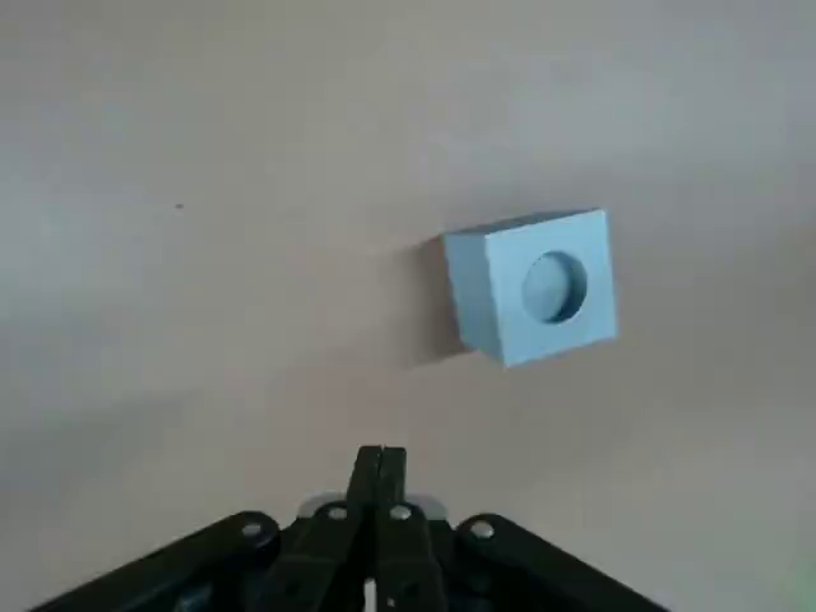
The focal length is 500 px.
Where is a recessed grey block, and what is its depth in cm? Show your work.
Pixel: (531, 277)
Endpoints: (455, 303), (612, 273)
Size in the image = sqrt((612 - 455)^2 + (303 - 273)^2) = 160 px
Physical size: about 11.3 cm
Depth = focal length * physical size / size in the image = 500 * 11.3 / 160 = 35.3 cm
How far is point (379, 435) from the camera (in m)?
0.40
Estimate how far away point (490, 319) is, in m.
0.33
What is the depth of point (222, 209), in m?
0.34
